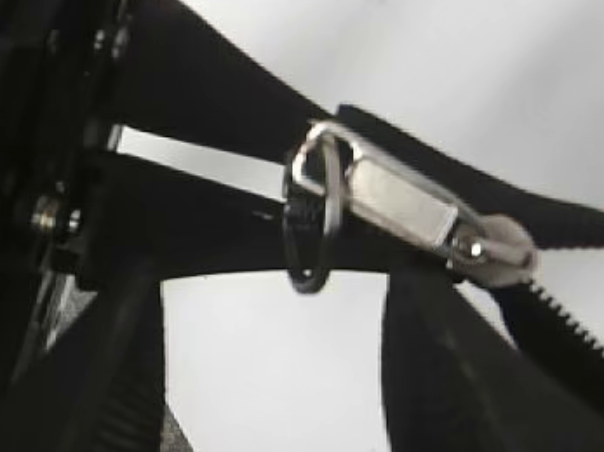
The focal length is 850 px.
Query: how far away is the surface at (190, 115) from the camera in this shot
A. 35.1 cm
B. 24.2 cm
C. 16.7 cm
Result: C. 16.7 cm
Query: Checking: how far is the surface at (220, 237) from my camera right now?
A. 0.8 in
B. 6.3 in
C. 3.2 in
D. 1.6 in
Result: B. 6.3 in
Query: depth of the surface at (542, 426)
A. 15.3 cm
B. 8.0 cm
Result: B. 8.0 cm
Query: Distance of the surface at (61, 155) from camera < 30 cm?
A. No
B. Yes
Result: B. Yes
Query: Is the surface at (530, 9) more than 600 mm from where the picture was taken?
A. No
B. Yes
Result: A. No
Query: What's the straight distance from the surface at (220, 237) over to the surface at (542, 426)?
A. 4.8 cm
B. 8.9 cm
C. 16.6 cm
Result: B. 8.9 cm
